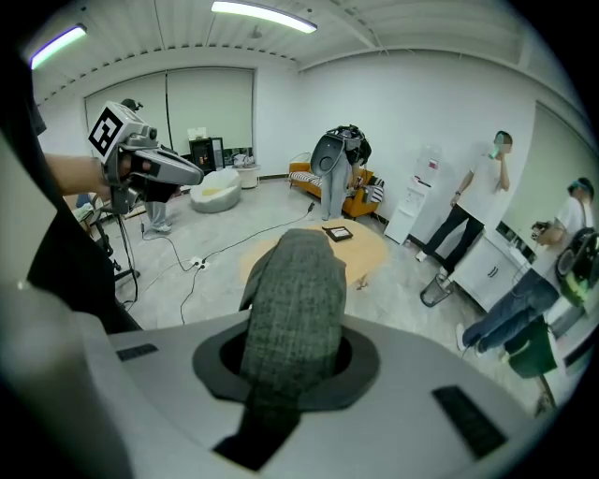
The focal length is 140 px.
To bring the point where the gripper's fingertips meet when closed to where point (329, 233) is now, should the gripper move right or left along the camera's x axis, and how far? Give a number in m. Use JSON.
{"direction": "right", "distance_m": 0.235}

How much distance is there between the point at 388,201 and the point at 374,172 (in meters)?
0.499

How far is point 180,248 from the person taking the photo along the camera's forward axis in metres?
1.251

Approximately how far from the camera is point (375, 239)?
3.042ft

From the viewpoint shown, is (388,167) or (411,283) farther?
(388,167)

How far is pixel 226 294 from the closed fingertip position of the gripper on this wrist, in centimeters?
105.6

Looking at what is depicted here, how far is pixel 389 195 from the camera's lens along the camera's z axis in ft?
5.979

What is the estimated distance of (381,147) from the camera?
1662 millimetres

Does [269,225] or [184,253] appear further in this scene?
[269,225]

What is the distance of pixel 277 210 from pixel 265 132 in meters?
1.914

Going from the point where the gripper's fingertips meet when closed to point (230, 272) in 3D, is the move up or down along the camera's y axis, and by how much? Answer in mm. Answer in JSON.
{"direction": "down", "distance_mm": 228}

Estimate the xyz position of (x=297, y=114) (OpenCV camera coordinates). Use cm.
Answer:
(5.4, -277.1, 252.1)

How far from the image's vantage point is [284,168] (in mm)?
3237

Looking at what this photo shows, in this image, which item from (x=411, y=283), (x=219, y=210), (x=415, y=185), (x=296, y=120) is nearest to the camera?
(x=411, y=283)

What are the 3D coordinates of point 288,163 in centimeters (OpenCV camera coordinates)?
(-14.6, -185.5, 317.5)

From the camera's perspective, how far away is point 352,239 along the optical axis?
903 millimetres

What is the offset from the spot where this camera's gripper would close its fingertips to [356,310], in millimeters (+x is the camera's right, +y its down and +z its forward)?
(469, 479, 843)

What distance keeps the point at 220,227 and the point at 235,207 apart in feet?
1.819

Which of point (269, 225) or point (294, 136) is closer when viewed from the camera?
point (269, 225)

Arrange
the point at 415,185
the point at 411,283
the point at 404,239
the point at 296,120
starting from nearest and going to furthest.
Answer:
the point at 411,283 → the point at 415,185 → the point at 404,239 → the point at 296,120

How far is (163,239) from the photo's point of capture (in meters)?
1.325

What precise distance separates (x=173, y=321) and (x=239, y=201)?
6.215 feet

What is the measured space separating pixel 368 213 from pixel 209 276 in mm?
2368

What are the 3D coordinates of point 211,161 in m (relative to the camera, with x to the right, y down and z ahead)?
(-1.452, -1.361, 2.059)

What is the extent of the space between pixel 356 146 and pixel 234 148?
2507 mm

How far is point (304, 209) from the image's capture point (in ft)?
6.988

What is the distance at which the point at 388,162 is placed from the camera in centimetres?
166.3
